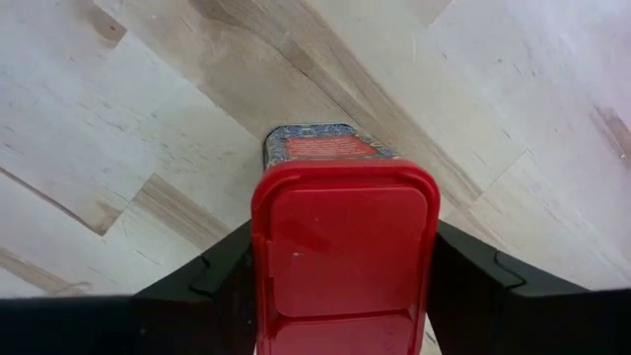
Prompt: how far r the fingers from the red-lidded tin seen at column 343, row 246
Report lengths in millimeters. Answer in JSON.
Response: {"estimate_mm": 31}

